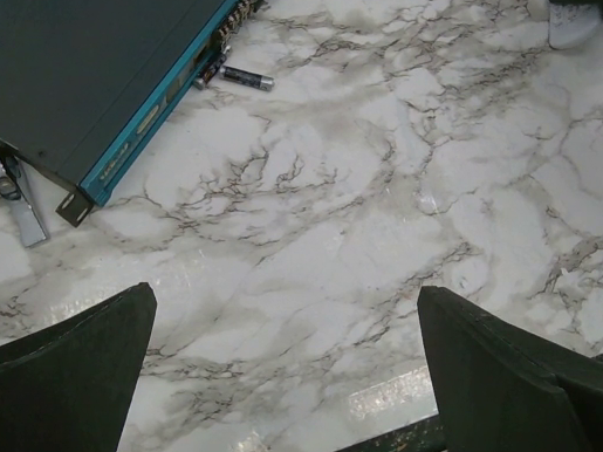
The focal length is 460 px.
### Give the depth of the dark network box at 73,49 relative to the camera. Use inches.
12.0 in.

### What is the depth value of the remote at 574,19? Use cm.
41.9 cm.

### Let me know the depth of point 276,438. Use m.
0.311 m.

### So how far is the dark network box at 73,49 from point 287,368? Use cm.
25.9 cm.

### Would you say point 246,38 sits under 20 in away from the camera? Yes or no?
Yes.

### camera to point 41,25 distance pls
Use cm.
30.6 cm.

